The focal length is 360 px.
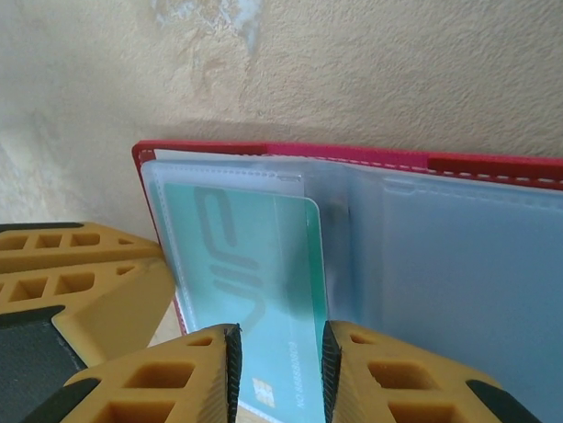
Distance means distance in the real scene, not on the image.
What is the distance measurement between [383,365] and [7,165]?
273 millimetres

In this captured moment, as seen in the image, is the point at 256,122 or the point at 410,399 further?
the point at 256,122

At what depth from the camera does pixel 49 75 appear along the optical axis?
16.0 centimetres

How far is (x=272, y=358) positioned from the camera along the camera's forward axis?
114mm

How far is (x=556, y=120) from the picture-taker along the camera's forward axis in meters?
0.06

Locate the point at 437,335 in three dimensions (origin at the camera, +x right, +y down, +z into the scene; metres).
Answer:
(0.035, 0.028, 0.082)

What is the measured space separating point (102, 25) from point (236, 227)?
3.49 inches

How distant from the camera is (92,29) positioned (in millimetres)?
129

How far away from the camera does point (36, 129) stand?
0.626 ft

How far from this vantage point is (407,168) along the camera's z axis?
7.5 centimetres

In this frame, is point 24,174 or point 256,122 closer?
point 256,122

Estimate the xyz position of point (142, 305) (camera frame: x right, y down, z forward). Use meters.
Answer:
(-0.045, 0.031, 0.117)

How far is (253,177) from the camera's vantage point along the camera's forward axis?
3.57 inches

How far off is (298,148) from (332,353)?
50 millimetres

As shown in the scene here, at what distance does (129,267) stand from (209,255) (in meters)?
0.03

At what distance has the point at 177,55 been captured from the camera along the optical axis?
0.11 meters

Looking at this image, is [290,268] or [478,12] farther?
[290,268]

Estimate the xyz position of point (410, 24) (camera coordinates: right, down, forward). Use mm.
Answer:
(25, -36, 68)

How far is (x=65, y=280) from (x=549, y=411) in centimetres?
13.0

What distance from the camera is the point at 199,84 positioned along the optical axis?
10.7cm

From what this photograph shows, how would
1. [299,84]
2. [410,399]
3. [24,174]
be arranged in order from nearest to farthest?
[410,399] → [299,84] → [24,174]

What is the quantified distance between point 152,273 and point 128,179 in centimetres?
5.2

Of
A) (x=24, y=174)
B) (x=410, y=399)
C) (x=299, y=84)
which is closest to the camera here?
(x=410, y=399)
